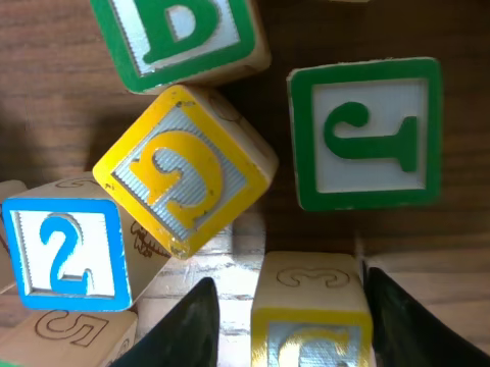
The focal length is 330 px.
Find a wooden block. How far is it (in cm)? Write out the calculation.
Pixel: (311, 319)
Edges: (252, 309), (369, 309)
Size in the image = 369 - 252 = 117 px
Real size ≈ 2.8 cm
Distance = focal length * real size / size in the image = 330 * 2.8 / 117 = 7.9 cm
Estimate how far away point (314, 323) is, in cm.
7.9
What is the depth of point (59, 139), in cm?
10.5
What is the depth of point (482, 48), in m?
0.091
